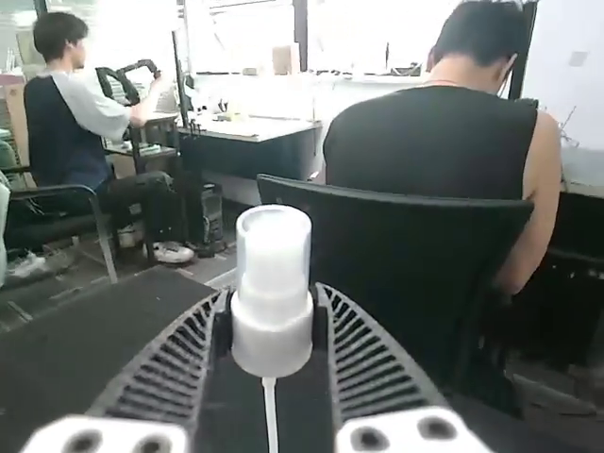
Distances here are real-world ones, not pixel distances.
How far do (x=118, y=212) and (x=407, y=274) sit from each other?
1.69 meters

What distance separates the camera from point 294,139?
2.30 metres

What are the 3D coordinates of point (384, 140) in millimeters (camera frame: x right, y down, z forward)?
(157, -145, 766)

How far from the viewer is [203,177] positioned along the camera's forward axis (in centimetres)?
246.9

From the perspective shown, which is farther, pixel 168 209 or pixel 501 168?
pixel 168 209

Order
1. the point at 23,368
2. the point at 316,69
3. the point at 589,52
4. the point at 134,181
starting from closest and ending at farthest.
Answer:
the point at 23,368 → the point at 589,52 → the point at 134,181 → the point at 316,69

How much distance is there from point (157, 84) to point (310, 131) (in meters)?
0.82

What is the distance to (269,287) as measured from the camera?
114mm

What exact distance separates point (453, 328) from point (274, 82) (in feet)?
6.90

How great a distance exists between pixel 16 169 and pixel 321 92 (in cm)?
156.0

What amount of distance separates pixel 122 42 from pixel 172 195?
142.2cm

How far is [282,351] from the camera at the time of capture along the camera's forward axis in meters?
0.12

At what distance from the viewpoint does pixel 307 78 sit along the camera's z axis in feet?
7.89

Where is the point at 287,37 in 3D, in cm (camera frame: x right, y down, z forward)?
(-5.2, -104.5, 243.8)

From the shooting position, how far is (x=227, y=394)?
19.22 inches

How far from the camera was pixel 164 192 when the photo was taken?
2132 mm

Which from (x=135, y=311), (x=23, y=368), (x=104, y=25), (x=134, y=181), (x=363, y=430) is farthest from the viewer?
(x=104, y=25)

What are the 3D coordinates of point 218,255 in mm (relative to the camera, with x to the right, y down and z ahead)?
(-419, 182, 2298)

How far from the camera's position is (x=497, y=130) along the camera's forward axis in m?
0.71

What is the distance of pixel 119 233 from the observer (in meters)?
2.22

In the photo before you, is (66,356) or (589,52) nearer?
(66,356)

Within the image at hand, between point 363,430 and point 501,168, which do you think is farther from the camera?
point 501,168

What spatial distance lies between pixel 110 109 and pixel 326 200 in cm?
152.9
